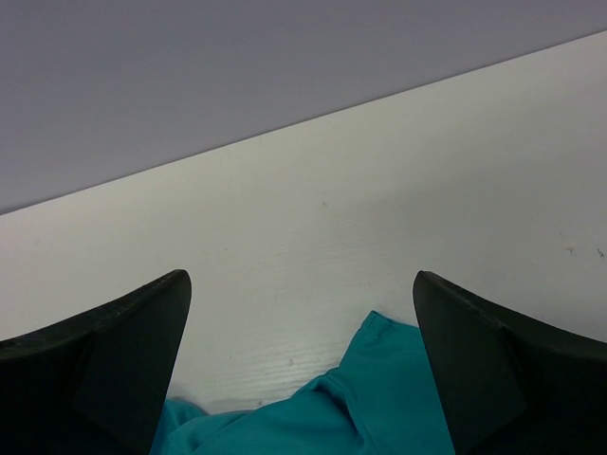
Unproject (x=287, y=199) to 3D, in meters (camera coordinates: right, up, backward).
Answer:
(-0.012, 0.024, -0.331)

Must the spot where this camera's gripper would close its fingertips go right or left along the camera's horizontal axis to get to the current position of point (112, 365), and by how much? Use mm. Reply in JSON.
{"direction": "left", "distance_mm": 43}

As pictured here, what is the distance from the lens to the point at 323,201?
31.8cm

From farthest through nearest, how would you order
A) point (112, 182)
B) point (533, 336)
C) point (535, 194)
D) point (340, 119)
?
point (112, 182), point (340, 119), point (535, 194), point (533, 336)

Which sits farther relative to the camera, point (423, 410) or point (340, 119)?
point (340, 119)

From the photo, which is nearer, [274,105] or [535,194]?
[535,194]

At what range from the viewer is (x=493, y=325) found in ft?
0.283

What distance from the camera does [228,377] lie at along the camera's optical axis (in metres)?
0.296

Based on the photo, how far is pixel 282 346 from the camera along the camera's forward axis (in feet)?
0.950

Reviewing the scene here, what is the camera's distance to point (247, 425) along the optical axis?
24.9 centimetres

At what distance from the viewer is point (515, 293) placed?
248 mm

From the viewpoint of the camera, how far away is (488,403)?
0.285 feet

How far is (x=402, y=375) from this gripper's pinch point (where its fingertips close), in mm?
139

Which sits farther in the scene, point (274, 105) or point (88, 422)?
point (274, 105)

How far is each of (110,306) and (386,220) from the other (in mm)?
228

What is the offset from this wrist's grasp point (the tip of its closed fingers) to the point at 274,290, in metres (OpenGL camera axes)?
(-0.019, -0.034, -0.158)

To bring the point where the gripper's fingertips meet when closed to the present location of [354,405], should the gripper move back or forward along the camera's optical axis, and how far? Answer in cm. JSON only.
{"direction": "forward", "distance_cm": 8.8}

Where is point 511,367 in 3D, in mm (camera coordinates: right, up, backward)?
(44, -29, -77)

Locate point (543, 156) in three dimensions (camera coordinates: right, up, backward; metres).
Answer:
(0.177, 0.051, -0.269)

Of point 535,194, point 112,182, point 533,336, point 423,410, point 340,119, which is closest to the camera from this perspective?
point 533,336

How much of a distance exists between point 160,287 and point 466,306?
9.3 cm

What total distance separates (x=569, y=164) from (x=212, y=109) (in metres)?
0.287

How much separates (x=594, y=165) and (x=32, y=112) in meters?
0.441

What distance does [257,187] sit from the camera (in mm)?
346

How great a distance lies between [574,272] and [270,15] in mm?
264

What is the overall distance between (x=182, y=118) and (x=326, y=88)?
0.135 metres

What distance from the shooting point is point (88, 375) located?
8.1 centimetres
